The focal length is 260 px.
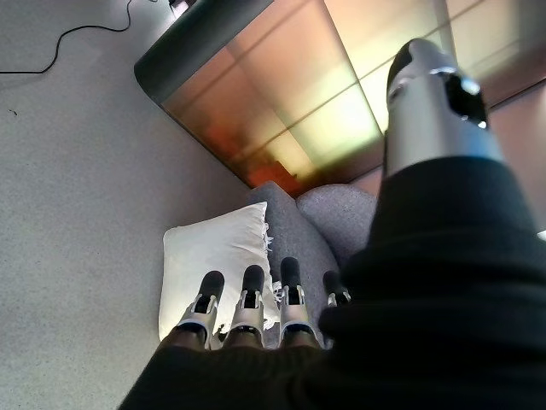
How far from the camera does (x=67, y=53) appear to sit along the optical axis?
99.5cm

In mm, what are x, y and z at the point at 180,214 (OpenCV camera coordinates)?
(-394, 25, 1126)

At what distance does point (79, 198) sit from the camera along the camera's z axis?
0.798 metres

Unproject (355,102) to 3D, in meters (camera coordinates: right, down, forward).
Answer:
(0.466, -0.591, 1.458)

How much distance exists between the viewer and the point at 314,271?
990mm

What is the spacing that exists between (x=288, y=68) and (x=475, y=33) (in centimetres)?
90.3

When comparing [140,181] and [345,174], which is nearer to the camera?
[140,181]

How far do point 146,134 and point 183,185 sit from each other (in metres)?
0.274

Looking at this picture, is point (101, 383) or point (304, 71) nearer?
point (101, 383)

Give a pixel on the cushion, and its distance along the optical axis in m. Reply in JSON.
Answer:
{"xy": [214, 264], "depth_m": 0.780}

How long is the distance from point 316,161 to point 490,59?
1.026 metres

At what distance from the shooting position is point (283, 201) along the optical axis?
42.31 inches

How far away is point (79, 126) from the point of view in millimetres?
905

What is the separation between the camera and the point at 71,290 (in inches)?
26.80

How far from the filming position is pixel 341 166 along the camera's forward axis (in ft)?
5.859

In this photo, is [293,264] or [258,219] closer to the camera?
[293,264]

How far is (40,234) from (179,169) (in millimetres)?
655

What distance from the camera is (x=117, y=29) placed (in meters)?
1.313
